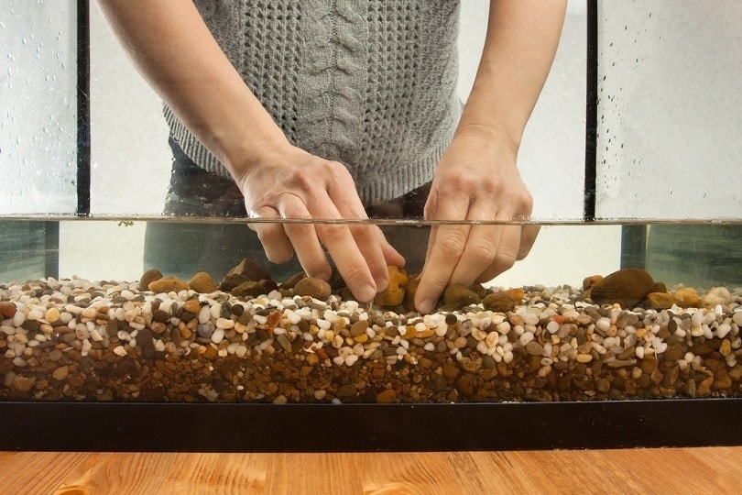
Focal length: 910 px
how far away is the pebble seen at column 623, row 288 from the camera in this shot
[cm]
The distance from the camera to the pebble seen at column 623, row 288 is 80.1 centimetres.

